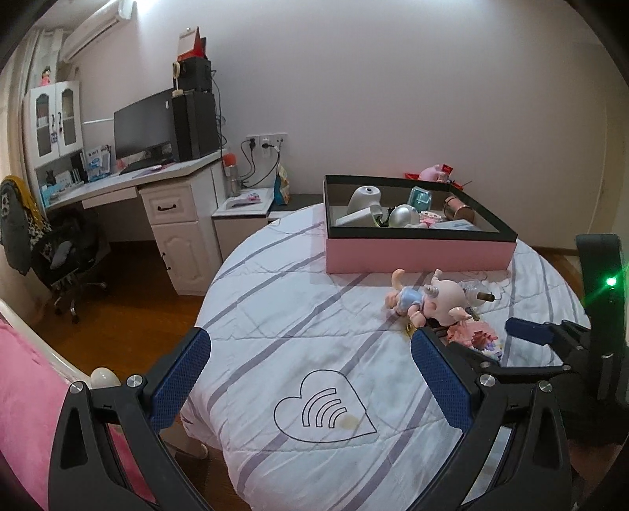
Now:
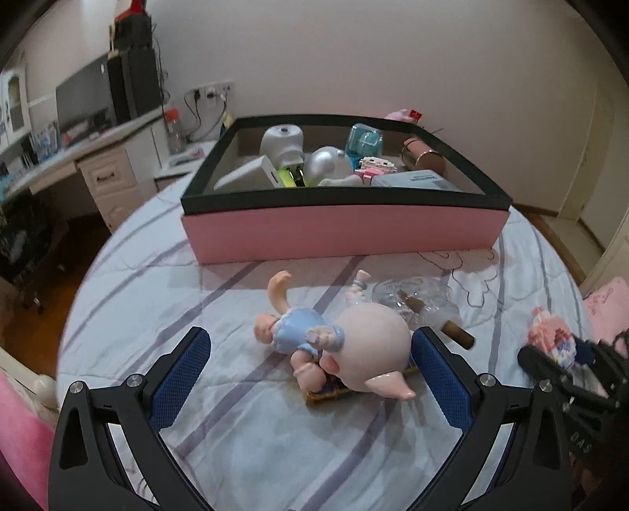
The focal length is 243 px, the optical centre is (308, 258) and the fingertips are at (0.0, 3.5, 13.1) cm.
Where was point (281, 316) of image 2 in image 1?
[400, 290]
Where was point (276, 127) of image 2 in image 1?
[363, 187]
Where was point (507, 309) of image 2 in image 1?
[517, 302]
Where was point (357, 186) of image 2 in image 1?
[428, 228]
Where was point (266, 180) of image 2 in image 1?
[372, 222]
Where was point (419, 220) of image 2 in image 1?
[461, 249]
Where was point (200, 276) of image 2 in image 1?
[332, 279]
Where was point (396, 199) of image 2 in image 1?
[449, 236]
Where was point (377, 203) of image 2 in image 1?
[438, 238]
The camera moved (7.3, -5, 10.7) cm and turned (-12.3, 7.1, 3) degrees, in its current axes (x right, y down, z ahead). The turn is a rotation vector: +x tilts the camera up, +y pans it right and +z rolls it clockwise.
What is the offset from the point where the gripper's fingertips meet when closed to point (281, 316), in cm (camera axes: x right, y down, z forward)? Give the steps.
Same point in image 1: (400, 290)
Lens distortion: too large to triangulate
Estimated depth ≈ 11.8 cm
Right of the camera = (x - centre x) · depth / focal length = (281 - 308) · 11.8 / 243 = -1.3 cm
Down from the camera = (y - centre y) · depth / focal length = (316 - 258) · 11.8 / 243 = 2.8 cm
From the fingertips = (right, down, depth) - fingertips = (-1.3, 2.8, 11.8) - (0.0, 3.5, 13.1) = (-1.3, -0.7, -1.3) cm
Is that point where the fingertips would close? yes
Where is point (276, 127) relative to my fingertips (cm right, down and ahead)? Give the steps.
Same point in image 1: (363, 187)
Lens distortion: too large to triangulate
Estimated depth ≈ 24.6 cm
Right of the camera ≈ -3.6 cm
Down from the camera ≈ -14.9 cm
From the fingertips = (right, down, depth) - fingertips = (-3.6, -14.9, 24.6) - (0.0, 3.5, 13.1) = (-3.6, -18.4, 11.5) cm
Is that point where the fingertips would close? no
